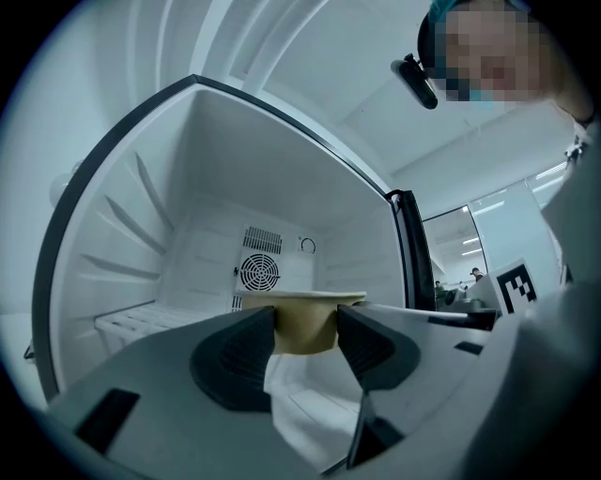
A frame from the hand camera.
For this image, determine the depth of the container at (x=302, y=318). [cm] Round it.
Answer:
9 centimeters
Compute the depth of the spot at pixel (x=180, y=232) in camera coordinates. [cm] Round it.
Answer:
21 centimeters
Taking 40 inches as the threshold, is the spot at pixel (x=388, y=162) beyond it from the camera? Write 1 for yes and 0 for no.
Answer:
1
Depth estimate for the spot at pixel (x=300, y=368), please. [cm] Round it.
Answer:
27 centimeters
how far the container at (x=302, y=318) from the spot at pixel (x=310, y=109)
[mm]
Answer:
2038 millimeters
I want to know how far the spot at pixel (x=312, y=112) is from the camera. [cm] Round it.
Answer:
138 centimeters
